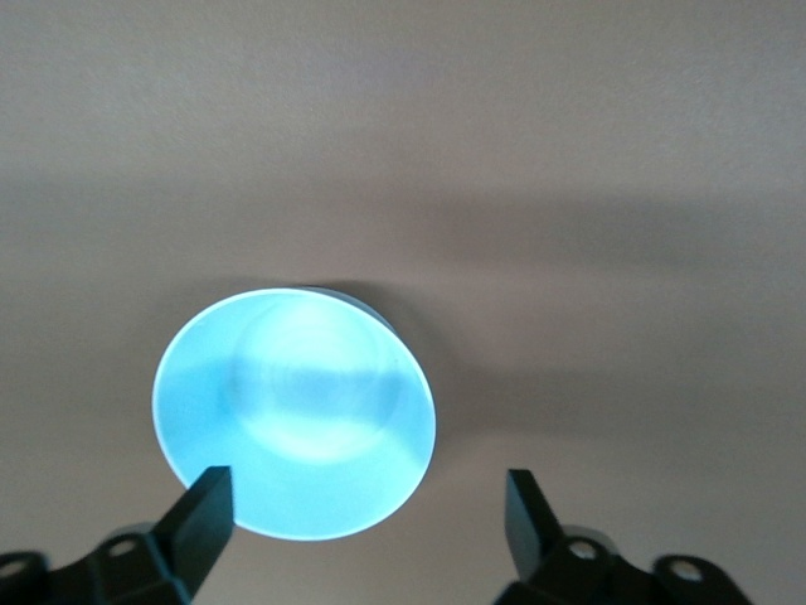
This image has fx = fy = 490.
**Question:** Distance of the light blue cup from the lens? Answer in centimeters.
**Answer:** 25.3cm

